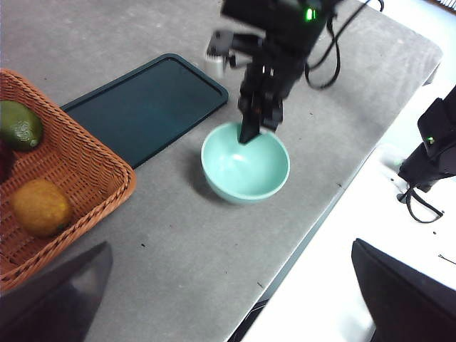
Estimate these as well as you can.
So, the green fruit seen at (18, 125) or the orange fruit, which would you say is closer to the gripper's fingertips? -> the orange fruit
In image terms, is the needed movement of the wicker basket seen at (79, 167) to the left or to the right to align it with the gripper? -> right
